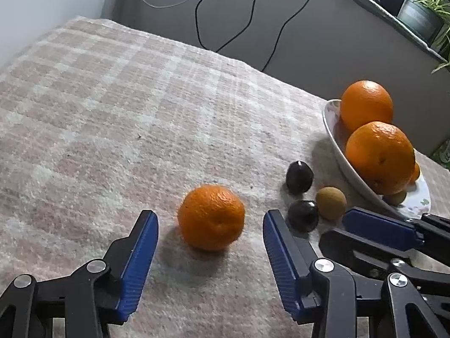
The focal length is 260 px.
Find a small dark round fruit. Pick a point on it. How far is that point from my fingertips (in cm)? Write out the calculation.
Where the fingertips would meet: at (212, 217), depth ≈ 13.1 cm
Small dark round fruit: at (300, 175), depth ≈ 19.5 cm
Forward = object depth − fingertip depth = 19.5 − 13.1 = 6.4 cm
Right of the fingertips ≈ 6.9 cm
Down from the fingertips ≈ -1.4 cm
Total distance = √(forward² + right² + down²) = √(6.4² + 6.9² + (-1.4)²) = 9.5 cm
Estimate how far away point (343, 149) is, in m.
0.26
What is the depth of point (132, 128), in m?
0.19
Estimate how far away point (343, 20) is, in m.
0.51
